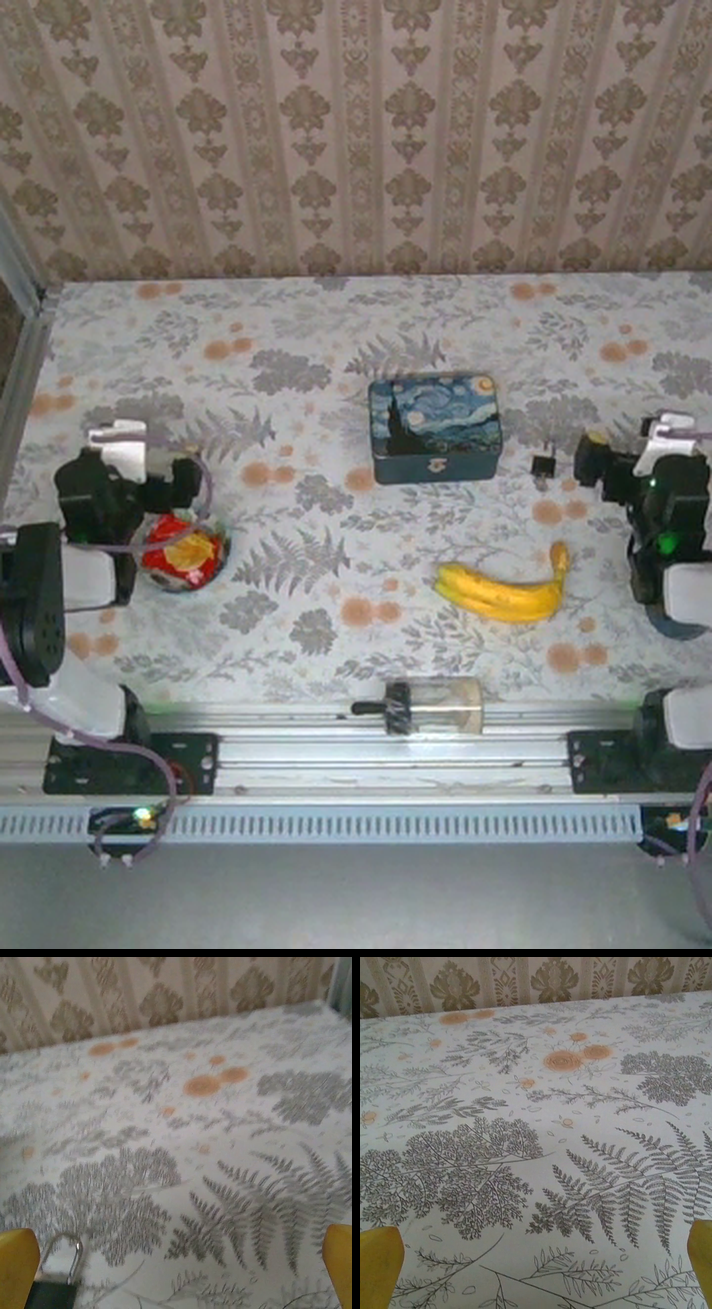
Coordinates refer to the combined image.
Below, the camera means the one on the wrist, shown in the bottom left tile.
- Looking at the image, how far left or right of the fingertips is the padlock @ x=56, y=1283, in millimeters? No need to be exact. Answer in a sentence.
- The off-center distance of the padlock @ x=56, y=1283 from the gripper centerline is 77 millimetres to the left.
- In its own camera frame, must the tool tip rise or drop to point straight at the padlock @ x=56, y=1283? Answer in a sentence.
- To be aimed dead at the padlock @ x=56, y=1283, I should move in my camera view down.
- What forward distance along the approach axis separates the fingertips from the padlock @ x=56, y=1283, in millimeters? No need to be exact. Answer in a sentence.
- The fingertips would draw even with the padlock @ x=56, y=1283 after a forward move of 53 millimetres.
